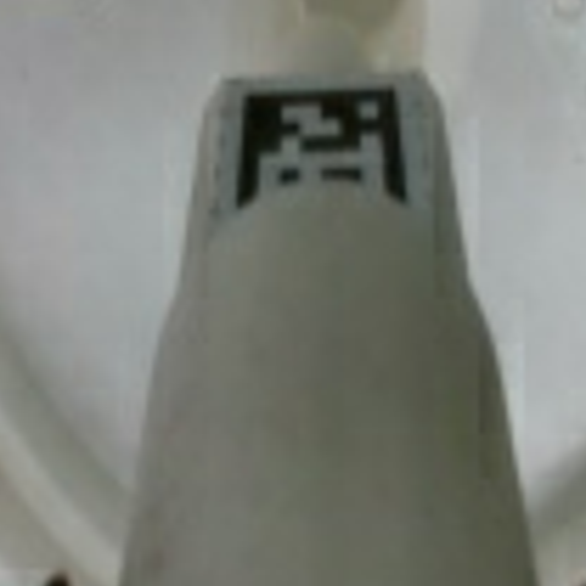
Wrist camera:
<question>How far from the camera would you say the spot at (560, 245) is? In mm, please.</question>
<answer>~192 mm</answer>
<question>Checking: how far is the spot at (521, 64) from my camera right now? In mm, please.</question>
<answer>~181 mm</answer>
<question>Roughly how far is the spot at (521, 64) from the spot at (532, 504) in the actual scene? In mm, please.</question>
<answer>~62 mm</answer>
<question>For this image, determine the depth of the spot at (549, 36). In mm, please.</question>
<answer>~179 mm</answer>
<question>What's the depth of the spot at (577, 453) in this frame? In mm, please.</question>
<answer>~206 mm</answer>
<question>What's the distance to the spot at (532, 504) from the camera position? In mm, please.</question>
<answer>~211 mm</answer>
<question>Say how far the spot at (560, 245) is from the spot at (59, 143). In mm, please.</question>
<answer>~108 mm</answer>
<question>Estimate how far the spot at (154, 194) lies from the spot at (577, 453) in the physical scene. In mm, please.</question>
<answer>~101 mm</answer>
